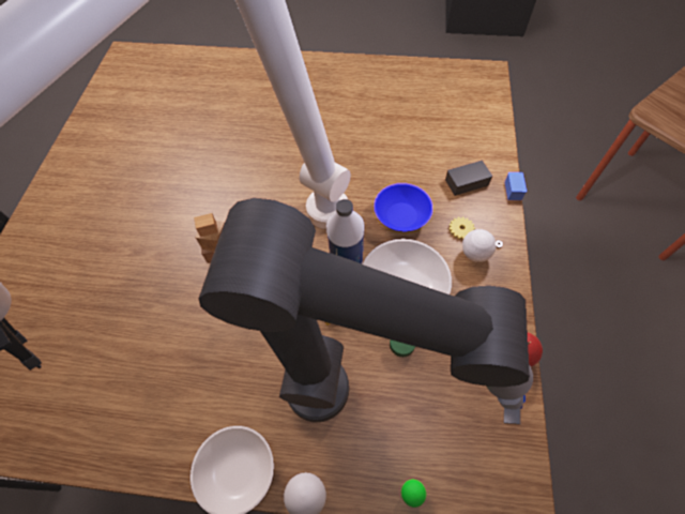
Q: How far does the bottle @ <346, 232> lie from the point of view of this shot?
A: 0.802 m
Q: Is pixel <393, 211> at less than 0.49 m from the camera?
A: no
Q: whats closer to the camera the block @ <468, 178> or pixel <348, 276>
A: pixel <348, 276>
